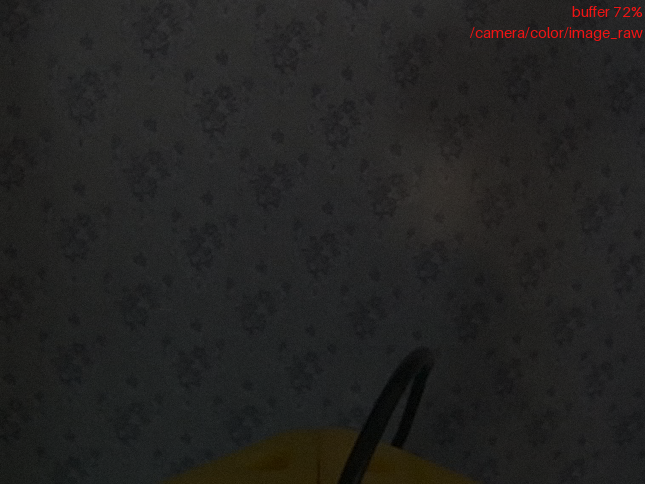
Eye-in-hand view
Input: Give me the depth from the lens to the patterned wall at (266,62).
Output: Around 0.595 m.
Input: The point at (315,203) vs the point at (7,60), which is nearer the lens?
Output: The point at (7,60).
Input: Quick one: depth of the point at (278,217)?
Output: Around 0.643 m.
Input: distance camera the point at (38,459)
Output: Around 0.674 m.
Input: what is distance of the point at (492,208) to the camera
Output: Around 0.685 m.
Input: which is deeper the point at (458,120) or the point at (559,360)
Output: The point at (559,360).
